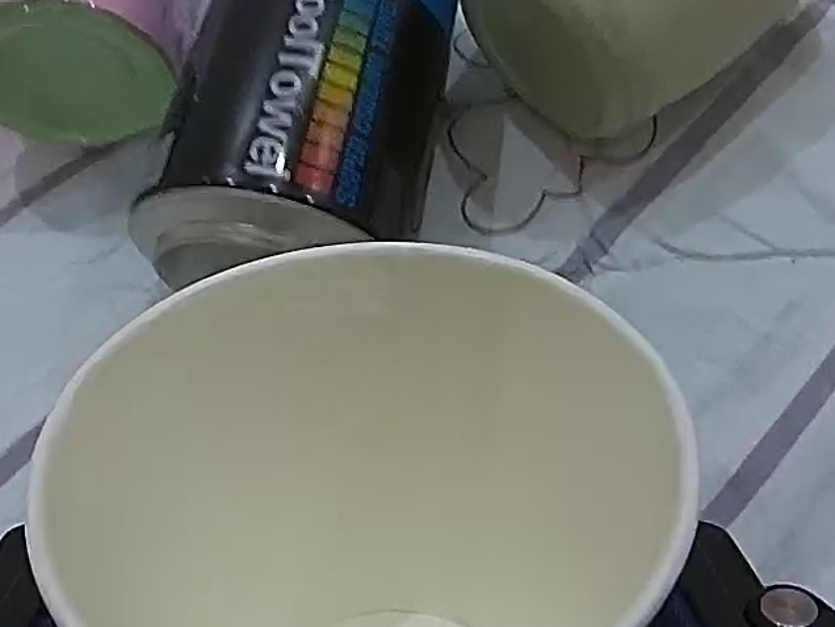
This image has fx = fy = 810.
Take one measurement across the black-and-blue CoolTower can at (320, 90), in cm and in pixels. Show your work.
Physical size: about 5.8 cm
Opposite edges: (193, 44), (435, 132)
Size in pixels = sqrt((435 - 193)^2 + (132 - 44)^2) = 258 px
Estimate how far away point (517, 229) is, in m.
0.206
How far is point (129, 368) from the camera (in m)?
0.091
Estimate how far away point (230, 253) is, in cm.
16.2
